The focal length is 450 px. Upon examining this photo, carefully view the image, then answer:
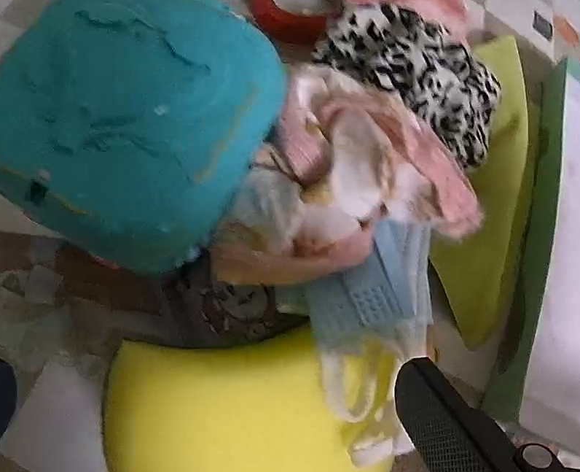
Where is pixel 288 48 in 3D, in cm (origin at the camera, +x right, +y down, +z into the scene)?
(0.2, -9.8, 22.1)

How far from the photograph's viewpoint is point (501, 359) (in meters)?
0.201

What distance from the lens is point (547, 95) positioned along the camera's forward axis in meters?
0.249

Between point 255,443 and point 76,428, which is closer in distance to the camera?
point 255,443

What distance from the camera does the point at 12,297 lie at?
16.1 cm

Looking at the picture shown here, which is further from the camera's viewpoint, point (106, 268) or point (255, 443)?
point (106, 268)

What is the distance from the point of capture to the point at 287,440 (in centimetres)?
11.3

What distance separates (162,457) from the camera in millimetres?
98

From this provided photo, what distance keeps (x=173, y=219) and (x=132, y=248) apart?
0.012 metres

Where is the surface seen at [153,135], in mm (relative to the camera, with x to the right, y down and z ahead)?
(-33, -25, 104)

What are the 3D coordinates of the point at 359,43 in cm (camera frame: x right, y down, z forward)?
(3.0, -7.6, 16.7)

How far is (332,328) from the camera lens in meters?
0.121

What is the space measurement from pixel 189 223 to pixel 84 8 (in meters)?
0.072

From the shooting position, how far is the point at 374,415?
4.90 inches

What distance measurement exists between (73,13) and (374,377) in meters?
0.137

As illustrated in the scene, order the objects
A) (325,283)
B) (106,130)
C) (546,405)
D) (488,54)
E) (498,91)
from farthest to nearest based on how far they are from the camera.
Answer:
(488,54) → (546,405) → (498,91) → (325,283) → (106,130)

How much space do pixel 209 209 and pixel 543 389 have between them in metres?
0.209

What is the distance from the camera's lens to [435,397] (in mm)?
92

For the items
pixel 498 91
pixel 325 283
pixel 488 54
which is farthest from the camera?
pixel 488 54

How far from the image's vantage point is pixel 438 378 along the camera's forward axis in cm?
9.8

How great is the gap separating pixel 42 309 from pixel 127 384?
8.8 cm

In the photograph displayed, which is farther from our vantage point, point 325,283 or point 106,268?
point 106,268
